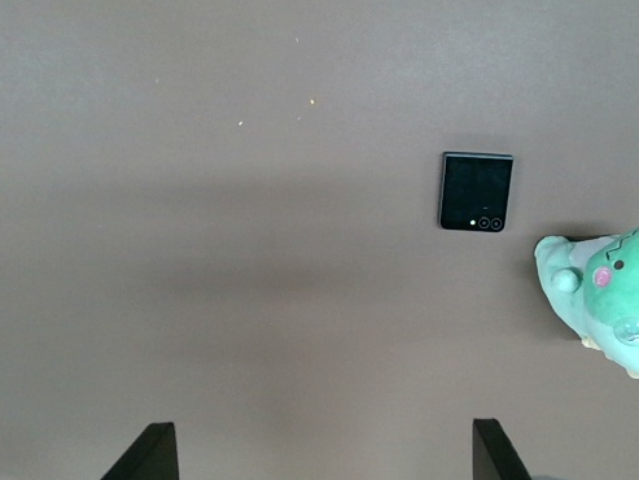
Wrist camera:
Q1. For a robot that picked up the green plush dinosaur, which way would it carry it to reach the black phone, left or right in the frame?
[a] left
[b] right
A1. a

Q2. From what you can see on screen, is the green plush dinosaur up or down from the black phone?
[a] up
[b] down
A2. b

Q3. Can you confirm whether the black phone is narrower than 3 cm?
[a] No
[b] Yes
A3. a

